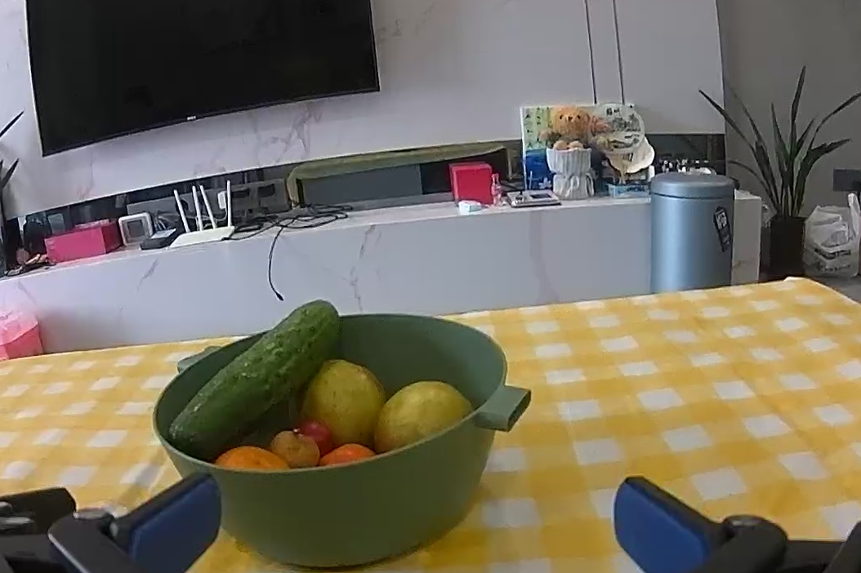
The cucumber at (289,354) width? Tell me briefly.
The cucumber at (289,354) is approximately 3.5 cm in width.
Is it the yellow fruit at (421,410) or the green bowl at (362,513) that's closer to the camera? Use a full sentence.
Of the two, the yellow fruit at (421,410) and the green bowl at (362,513), the one nearest the camera is the green bowl.
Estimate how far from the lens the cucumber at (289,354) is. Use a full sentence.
From the viewpoint of this photo, the cucumber at (289,354) is 35.2 cm away.
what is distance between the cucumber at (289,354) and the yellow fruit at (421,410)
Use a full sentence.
The direct distance between the cucumber at (289,354) and the yellow fruit at (421,410) works out to 8.4 cm.
